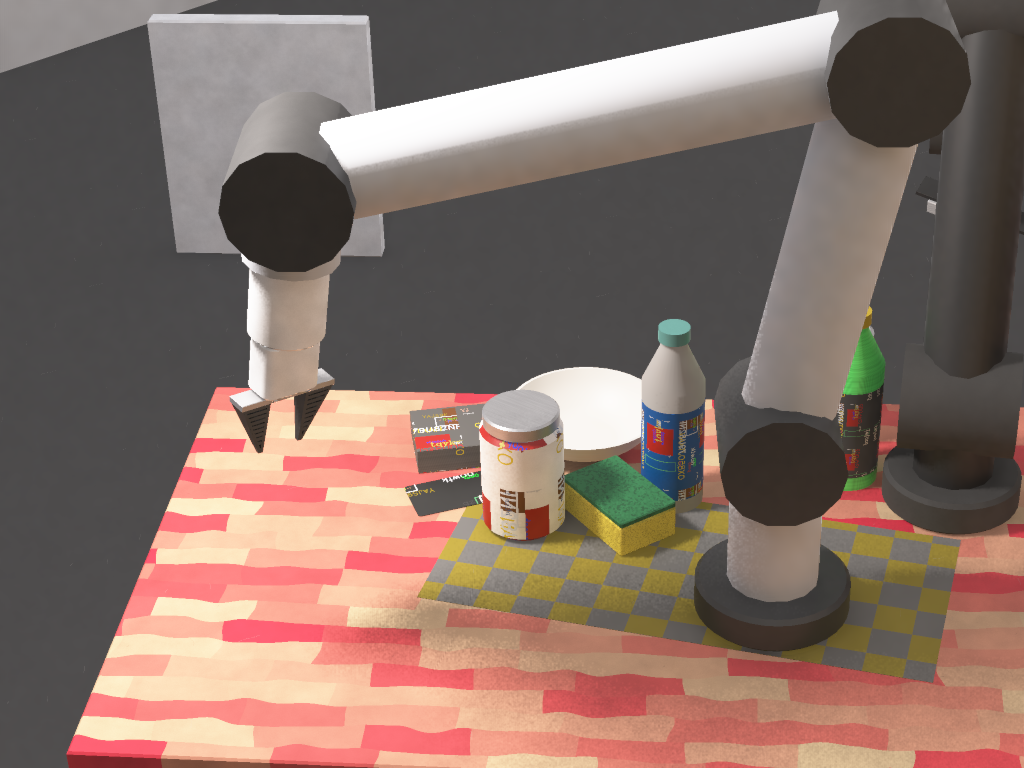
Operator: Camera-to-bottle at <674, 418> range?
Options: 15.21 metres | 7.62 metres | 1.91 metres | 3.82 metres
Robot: 1.91 metres
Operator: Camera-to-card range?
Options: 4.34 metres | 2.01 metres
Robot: 2.01 metres
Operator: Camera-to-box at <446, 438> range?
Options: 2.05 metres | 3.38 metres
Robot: 2.05 metres
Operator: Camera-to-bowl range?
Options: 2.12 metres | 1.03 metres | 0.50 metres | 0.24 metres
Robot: 2.12 metres
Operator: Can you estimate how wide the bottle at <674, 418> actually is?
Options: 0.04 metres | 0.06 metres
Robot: 0.06 metres
